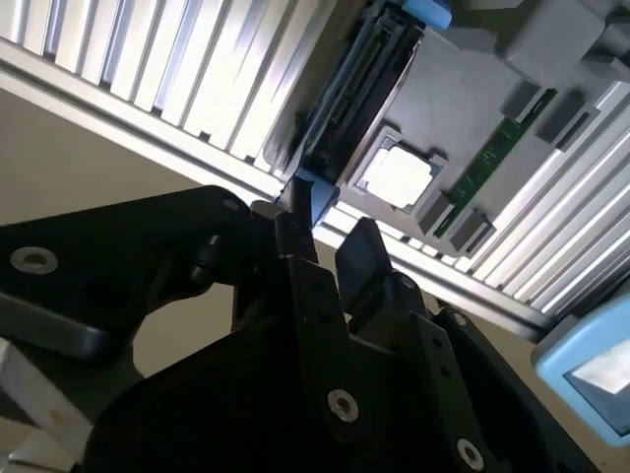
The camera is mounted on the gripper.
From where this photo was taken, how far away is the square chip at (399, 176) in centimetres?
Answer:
Close to 31.5 cm.
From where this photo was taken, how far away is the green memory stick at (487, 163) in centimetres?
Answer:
Close to 30.4 cm.
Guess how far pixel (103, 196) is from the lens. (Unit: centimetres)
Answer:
35.8 cm.
